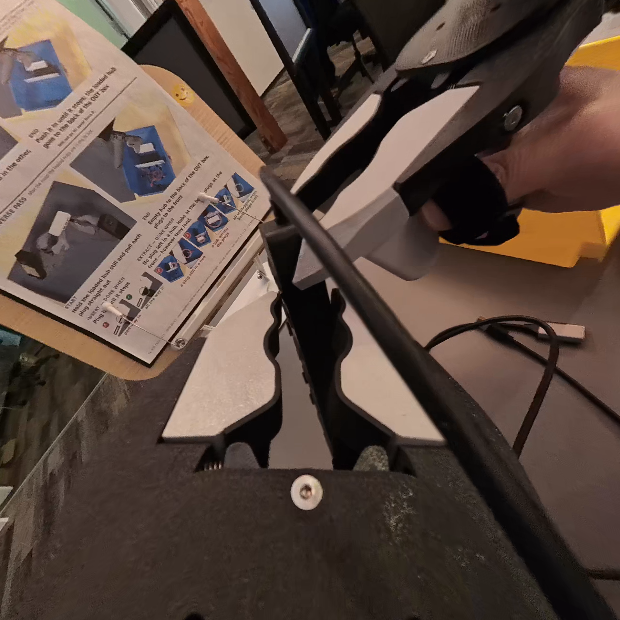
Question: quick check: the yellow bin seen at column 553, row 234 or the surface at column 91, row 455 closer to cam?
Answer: yellow bin seen at column 553, row 234

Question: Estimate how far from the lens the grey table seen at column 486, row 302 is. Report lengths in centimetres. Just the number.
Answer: 30.0

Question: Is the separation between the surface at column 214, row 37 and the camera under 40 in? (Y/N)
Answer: N

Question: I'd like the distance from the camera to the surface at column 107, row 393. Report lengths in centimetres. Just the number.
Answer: 224.4

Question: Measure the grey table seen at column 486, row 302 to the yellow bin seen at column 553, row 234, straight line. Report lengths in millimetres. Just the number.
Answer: 87

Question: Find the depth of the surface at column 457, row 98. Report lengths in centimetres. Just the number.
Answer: 8.9

